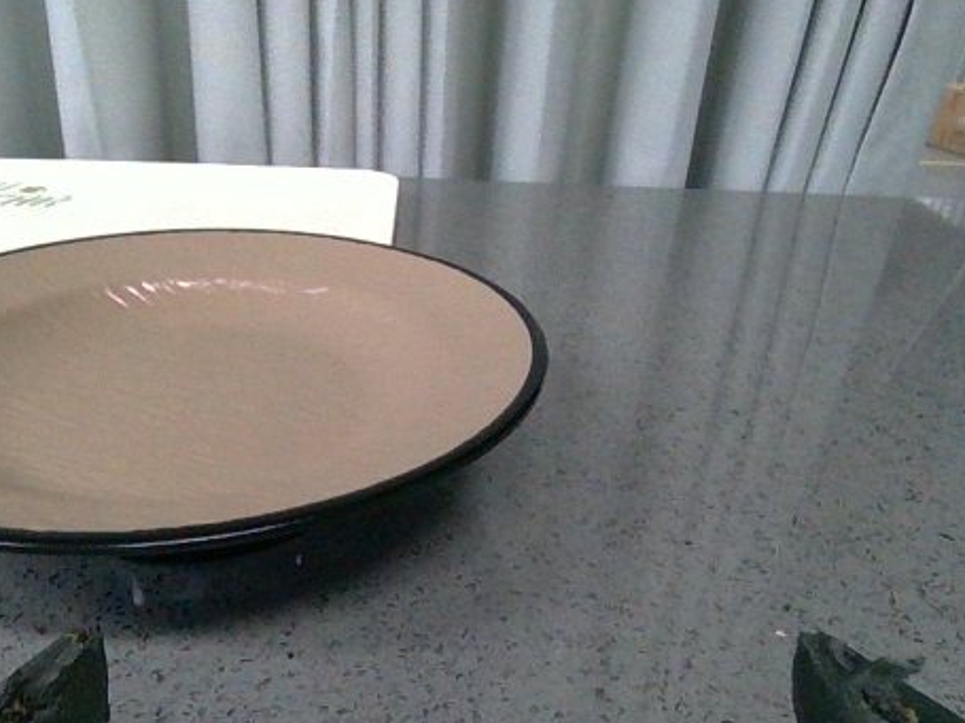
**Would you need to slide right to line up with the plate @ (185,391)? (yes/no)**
no

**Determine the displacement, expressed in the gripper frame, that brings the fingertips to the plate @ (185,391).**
left 69 mm; down 52 mm; forward 185 mm

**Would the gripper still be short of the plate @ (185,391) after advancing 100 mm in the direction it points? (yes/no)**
yes

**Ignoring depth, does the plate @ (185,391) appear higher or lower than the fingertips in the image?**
higher

